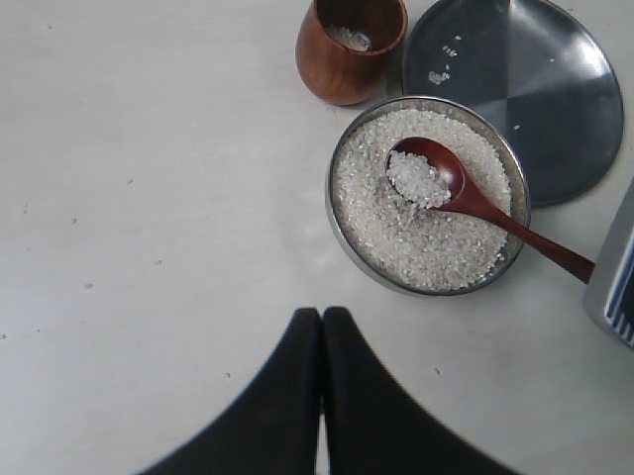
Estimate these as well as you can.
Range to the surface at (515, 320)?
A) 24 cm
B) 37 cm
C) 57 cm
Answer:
B
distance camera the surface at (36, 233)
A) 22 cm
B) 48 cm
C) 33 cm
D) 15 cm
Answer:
C
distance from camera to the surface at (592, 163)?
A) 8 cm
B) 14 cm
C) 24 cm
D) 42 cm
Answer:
D
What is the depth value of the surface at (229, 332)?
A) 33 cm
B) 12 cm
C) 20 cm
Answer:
A
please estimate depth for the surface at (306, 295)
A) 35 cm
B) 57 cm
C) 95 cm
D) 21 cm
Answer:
A
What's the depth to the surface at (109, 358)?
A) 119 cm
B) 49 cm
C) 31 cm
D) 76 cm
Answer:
C
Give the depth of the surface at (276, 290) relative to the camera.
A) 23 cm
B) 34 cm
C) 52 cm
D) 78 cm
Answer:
B
